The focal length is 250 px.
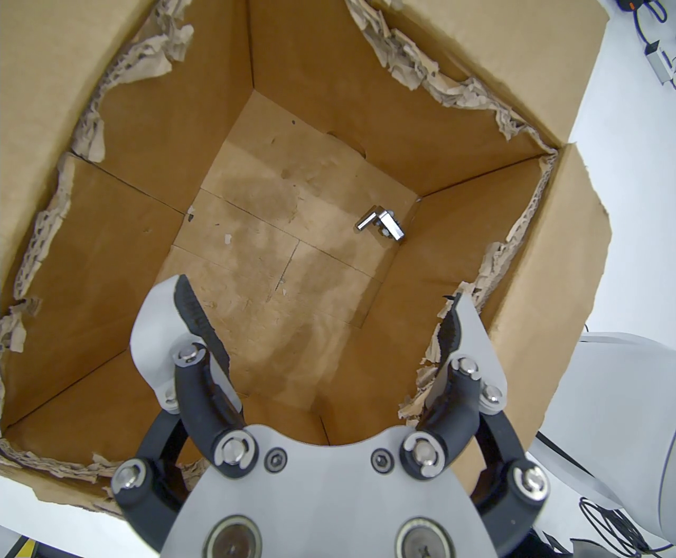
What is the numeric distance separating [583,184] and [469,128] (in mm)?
85

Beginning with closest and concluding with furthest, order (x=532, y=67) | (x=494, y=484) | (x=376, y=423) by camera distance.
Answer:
(x=494, y=484), (x=532, y=67), (x=376, y=423)

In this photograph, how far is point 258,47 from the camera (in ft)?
0.620

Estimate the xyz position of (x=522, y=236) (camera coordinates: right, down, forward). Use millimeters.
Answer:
(123, -29, 155)

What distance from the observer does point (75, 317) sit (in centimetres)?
14.7

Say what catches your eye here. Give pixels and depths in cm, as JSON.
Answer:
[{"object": "small metal bracket", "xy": [381, 223], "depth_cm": 28.1}]

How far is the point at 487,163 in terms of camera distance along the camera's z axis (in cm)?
19.5

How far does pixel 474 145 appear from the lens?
18.5 cm

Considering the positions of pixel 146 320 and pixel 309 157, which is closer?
pixel 146 320

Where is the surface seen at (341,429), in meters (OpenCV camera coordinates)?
(0.013, 0.141, 0.239)

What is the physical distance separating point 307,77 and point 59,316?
239 millimetres

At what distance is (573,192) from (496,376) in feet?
0.516

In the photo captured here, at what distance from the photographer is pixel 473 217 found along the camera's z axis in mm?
199

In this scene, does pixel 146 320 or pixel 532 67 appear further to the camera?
pixel 532 67

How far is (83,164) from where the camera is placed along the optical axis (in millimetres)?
109

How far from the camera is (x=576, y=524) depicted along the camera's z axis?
0.449 m

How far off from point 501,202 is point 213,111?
228 millimetres

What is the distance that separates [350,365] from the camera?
10.92 inches
